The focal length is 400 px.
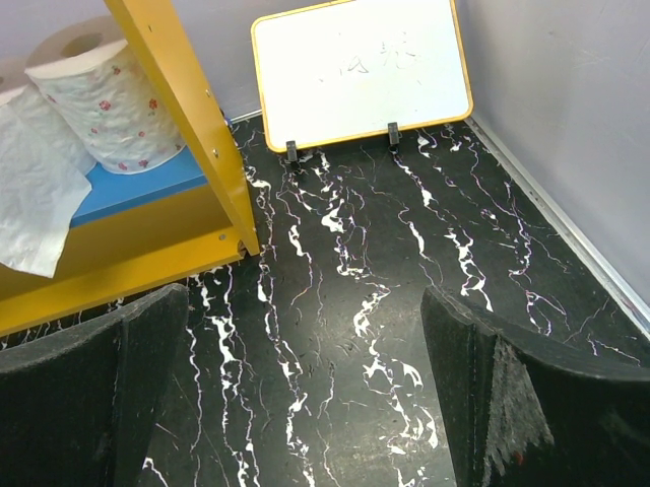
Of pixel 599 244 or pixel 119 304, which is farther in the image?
pixel 119 304

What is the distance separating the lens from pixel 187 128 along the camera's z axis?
14.01 inches

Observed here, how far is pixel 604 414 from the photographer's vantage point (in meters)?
0.055

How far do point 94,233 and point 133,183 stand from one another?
11.3cm

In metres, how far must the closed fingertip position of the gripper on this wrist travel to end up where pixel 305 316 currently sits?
0.301

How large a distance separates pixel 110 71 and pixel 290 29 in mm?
329

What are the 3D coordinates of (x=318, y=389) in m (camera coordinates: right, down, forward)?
(-0.007, 0.140, 0.394)

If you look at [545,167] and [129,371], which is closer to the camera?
[129,371]

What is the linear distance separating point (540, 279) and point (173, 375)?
0.406 m

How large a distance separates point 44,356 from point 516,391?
9.4cm

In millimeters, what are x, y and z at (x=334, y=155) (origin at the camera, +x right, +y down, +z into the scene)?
(13, -135, 592)

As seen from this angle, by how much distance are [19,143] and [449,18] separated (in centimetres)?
54.8

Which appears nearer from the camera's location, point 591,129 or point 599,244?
point 591,129

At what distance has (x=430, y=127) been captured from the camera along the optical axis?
23.27 inches

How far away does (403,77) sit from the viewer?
56.5 cm

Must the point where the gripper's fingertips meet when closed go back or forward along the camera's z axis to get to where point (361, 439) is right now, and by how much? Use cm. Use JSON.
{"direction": "forward", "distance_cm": 21.0}

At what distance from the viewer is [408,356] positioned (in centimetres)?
39.6

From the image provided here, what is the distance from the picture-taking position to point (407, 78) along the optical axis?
564mm

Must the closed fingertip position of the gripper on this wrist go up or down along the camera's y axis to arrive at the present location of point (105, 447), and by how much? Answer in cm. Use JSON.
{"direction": "down", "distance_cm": 3.0}

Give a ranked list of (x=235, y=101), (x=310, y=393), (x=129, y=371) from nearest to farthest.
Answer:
1. (x=129, y=371)
2. (x=310, y=393)
3. (x=235, y=101)

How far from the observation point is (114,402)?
96 mm

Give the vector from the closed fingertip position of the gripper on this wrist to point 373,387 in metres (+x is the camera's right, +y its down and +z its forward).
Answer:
(0.054, 0.118, 0.235)

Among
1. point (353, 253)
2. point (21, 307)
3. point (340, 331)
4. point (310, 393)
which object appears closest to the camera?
point (310, 393)

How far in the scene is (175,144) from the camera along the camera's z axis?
16.42 inches

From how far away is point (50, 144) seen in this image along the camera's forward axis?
0.385 m

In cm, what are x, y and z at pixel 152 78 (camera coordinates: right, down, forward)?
(-13.9, -13.6, 31.8)

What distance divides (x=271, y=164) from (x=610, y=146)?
42.5 centimetres
